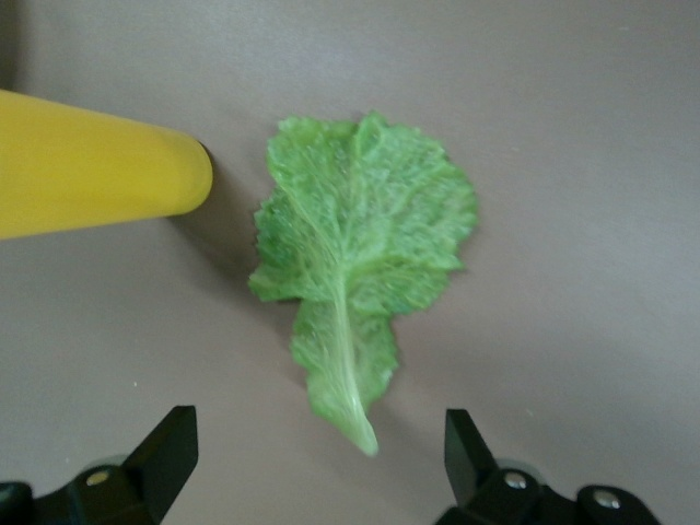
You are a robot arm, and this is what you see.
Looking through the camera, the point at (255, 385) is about 26 centimeters away.
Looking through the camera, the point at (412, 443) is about 25 centimeters away.
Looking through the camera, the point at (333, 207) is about 22 centimeters away.
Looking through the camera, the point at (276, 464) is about 27 centimeters away.
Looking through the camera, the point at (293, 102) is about 23 centimeters away.
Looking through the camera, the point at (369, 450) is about 22 centimeters away.
